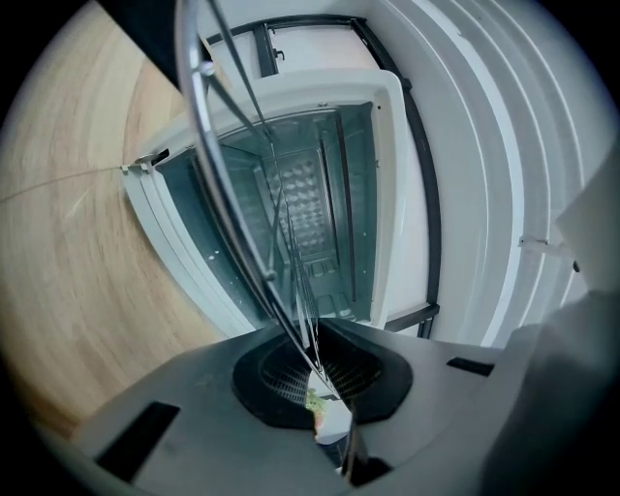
- Find the real distance, not the image one, between point (334, 217) and point (356, 264). I need it in centimeters.
- Approximately 13.9cm.
- Find the real distance, not the image one, between point (234, 291) and point (191, 280). I need it in centimeters.
- Approximately 10.4cm.
- Find the real distance, not the image one, between point (402, 319) and point (297, 122). I need it in centimeters.
- Approximately 122.3cm.
- Would you say point (402, 319) or point (191, 280) is farther from the camera?
- Point (402, 319).
- Is point (297, 122) nearer to the point the photo was taken from than point (334, 217)? Return a boolean.
- True
